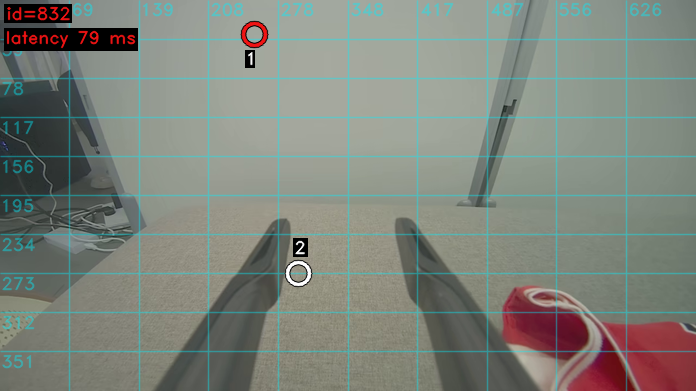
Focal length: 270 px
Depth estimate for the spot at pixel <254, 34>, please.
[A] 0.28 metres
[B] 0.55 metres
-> [B] 0.55 metres
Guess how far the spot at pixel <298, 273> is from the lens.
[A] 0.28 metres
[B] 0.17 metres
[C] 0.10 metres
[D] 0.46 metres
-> [A] 0.28 metres
